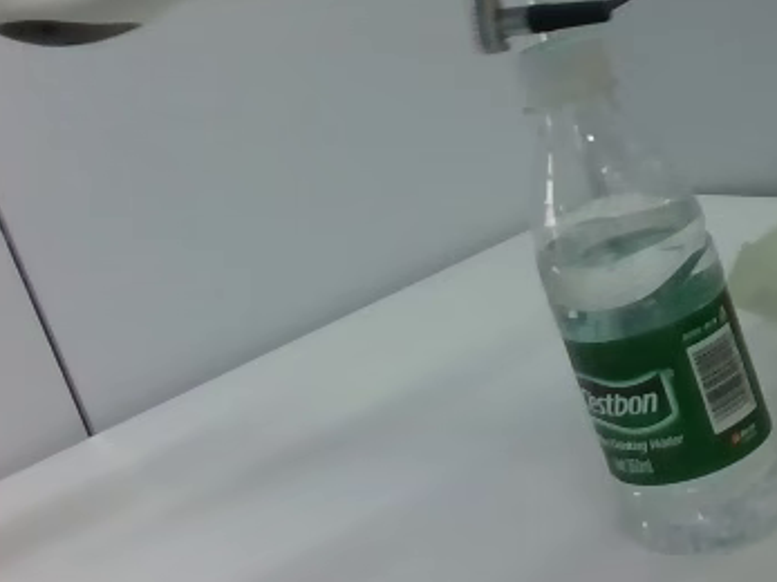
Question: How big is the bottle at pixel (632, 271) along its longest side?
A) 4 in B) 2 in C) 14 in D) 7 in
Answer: D

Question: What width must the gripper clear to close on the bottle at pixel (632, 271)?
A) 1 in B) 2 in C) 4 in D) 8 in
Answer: B

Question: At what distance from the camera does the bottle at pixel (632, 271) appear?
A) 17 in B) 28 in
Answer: A

